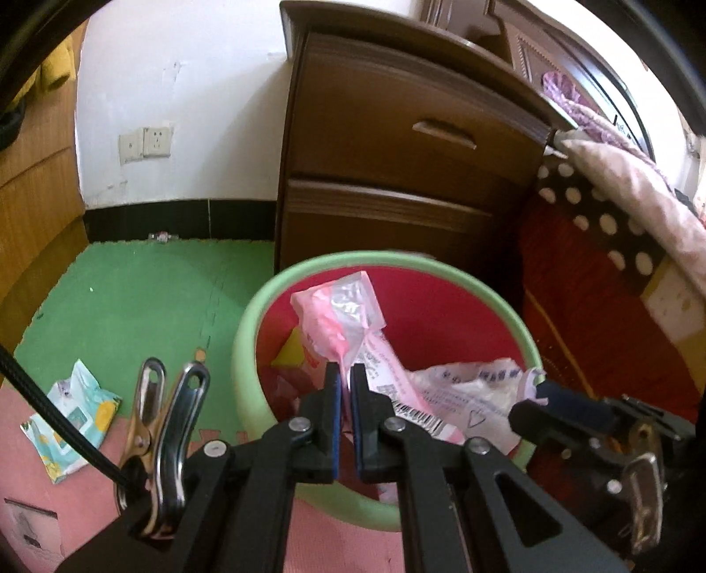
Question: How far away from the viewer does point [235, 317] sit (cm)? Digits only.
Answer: 51

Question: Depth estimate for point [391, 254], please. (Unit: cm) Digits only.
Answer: 28

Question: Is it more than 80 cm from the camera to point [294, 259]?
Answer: no

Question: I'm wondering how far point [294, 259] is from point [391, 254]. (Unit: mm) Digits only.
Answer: 160

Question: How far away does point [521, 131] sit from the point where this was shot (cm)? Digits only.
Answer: 28

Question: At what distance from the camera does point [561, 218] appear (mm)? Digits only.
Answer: 298

